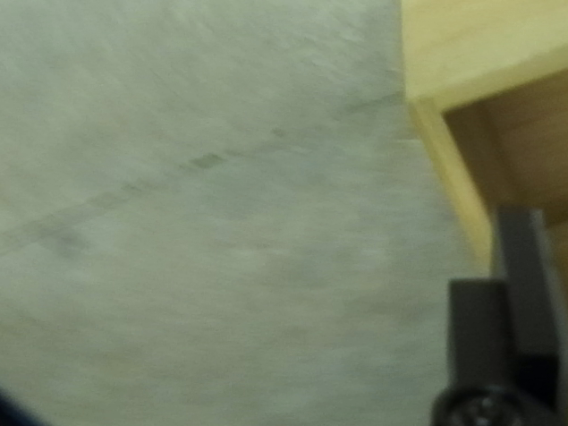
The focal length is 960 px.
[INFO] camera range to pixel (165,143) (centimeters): 39.4
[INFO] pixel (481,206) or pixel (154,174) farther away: pixel (154,174)
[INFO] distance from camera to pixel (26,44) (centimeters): 36.7
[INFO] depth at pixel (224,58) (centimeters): 36.3
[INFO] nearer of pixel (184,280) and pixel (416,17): pixel (416,17)
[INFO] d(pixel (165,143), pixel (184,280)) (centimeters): 8.1
